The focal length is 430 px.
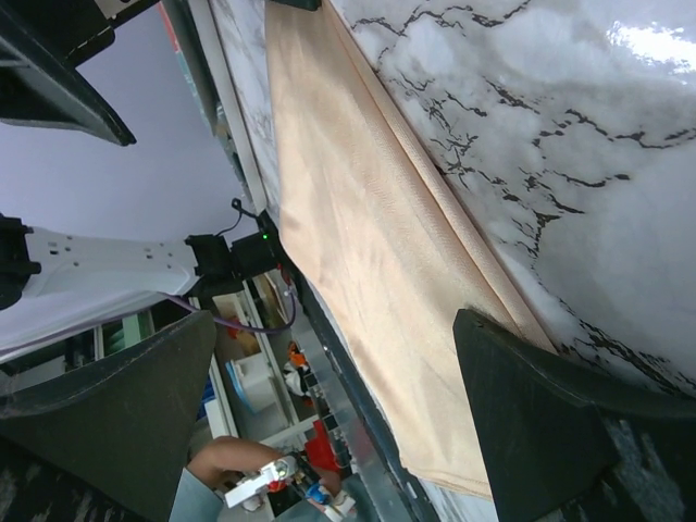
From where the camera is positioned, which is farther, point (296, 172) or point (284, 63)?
point (296, 172)

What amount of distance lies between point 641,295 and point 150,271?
1.761ft

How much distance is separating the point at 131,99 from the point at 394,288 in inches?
27.19

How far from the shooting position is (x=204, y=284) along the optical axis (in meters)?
0.594

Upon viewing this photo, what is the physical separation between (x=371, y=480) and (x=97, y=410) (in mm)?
727

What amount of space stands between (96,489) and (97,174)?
0.810 m

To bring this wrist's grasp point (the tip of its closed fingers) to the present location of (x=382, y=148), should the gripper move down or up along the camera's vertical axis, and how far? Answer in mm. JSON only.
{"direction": "up", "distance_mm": 60}

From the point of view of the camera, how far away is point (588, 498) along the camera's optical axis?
6.9 cm

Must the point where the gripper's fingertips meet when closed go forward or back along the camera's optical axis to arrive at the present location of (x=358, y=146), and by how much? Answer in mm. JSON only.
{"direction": "forward", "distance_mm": 22}

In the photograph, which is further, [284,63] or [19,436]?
[284,63]

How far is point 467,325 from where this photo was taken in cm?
13.5

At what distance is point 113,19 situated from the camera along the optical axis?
7.44 inches

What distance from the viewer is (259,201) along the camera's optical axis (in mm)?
579

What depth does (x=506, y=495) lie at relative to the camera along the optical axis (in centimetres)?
10.3

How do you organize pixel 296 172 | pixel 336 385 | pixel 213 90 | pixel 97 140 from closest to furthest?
1. pixel 296 172
2. pixel 213 90
3. pixel 336 385
4. pixel 97 140

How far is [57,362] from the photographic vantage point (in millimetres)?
2756

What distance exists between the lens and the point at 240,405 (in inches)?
95.43

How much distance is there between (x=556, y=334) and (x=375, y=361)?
179 mm

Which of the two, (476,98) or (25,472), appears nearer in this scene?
(25,472)

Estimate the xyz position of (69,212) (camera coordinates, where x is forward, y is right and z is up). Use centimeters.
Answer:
(77.4, -51.7, 9.3)

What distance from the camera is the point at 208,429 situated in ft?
7.715

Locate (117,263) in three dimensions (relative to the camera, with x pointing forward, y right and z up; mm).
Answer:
(494, -271, -1)

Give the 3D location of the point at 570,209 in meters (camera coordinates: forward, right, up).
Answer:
(0.088, 0.046, 0.011)

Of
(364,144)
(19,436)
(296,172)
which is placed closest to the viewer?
(19,436)

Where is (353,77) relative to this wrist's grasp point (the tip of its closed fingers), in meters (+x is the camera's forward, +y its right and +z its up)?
(0.005, 0.007, 0.087)

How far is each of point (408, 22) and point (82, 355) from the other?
3202 mm

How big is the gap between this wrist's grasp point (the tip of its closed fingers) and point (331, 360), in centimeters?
42.8
